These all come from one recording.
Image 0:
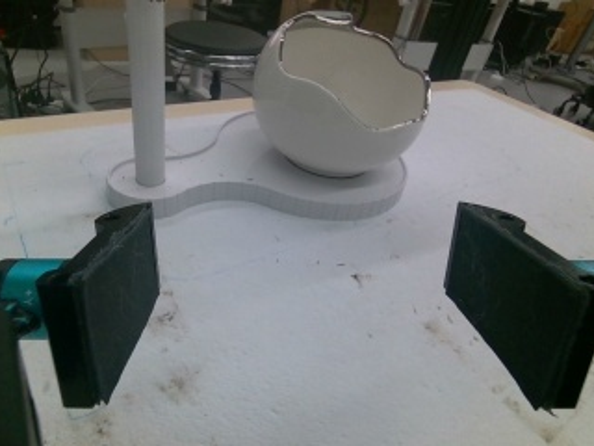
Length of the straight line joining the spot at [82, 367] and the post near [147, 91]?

Roughly 20 cm

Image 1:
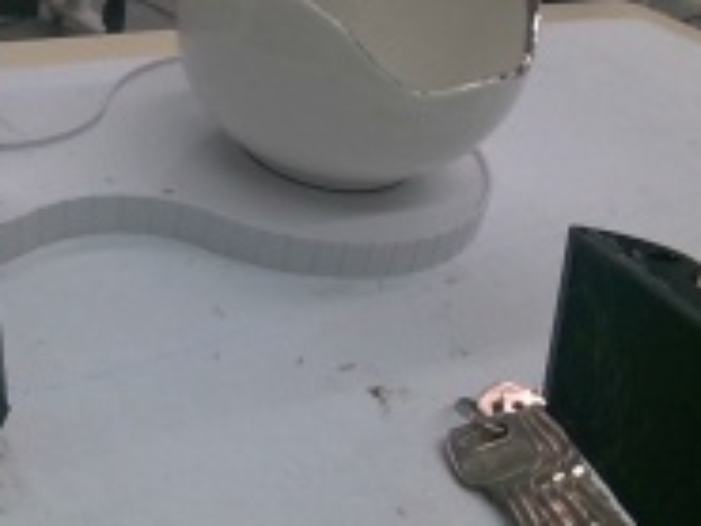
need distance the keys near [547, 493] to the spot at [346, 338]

Roughly 8 cm

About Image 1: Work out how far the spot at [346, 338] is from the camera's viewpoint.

Roughly 27 cm

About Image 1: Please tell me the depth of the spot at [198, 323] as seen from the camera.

Roughly 26 cm

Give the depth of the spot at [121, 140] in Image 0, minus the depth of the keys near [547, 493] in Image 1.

10 cm

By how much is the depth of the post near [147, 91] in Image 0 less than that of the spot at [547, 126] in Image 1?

23 cm

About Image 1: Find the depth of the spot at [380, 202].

Roughly 33 cm

